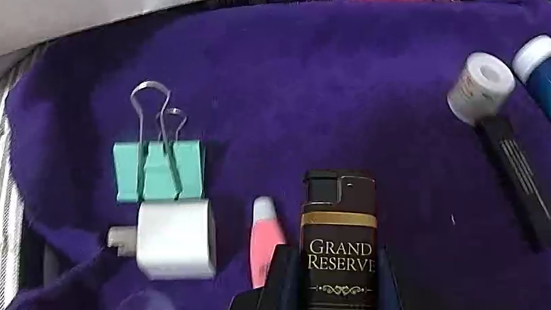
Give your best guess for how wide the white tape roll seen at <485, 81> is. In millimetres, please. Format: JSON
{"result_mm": 29}

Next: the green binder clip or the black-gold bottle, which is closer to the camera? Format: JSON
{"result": "black-gold bottle"}

